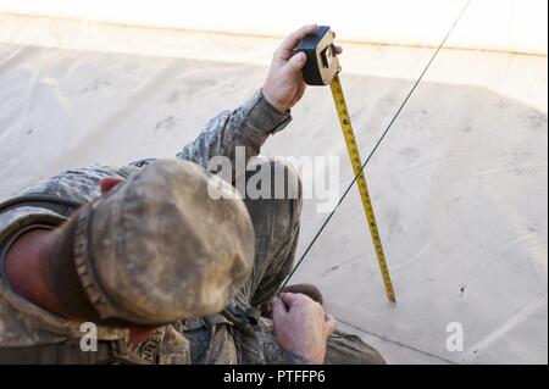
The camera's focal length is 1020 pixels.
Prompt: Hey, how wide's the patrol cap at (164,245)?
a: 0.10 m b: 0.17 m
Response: b

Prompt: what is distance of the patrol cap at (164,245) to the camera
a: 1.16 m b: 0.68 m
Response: a

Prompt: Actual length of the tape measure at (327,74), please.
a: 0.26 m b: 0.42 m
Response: b

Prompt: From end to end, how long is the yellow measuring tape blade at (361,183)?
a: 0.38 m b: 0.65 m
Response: a

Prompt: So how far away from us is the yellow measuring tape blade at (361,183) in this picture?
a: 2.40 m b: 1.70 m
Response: b

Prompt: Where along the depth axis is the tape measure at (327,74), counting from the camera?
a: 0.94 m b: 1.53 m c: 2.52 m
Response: b

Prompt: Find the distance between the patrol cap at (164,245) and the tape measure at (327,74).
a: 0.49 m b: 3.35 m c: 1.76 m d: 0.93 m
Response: a

